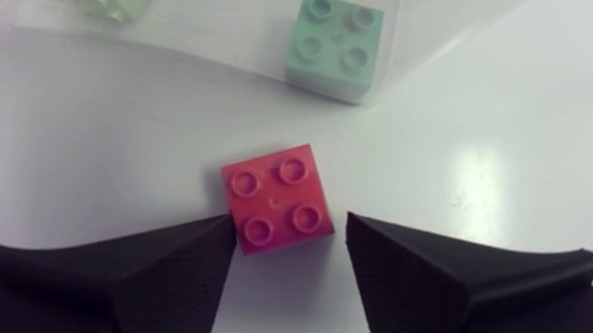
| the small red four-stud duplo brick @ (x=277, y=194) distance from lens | 11.9 cm |
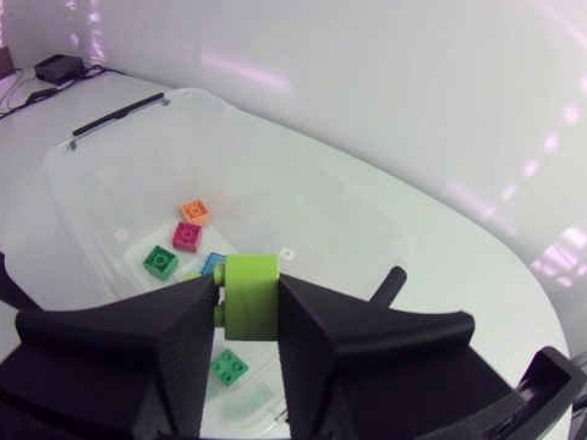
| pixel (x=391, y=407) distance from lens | 3.6 cm |
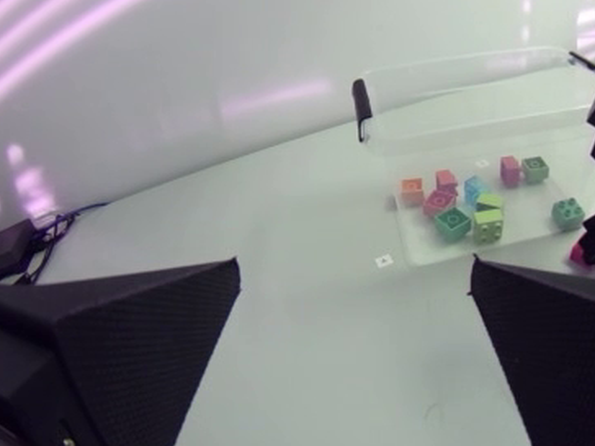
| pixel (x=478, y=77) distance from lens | 39.4 cm |
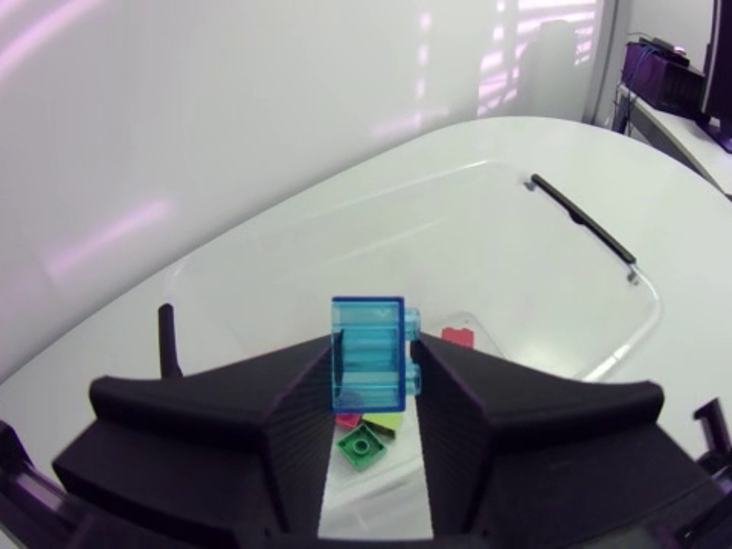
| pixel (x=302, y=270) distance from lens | 43.5 cm |
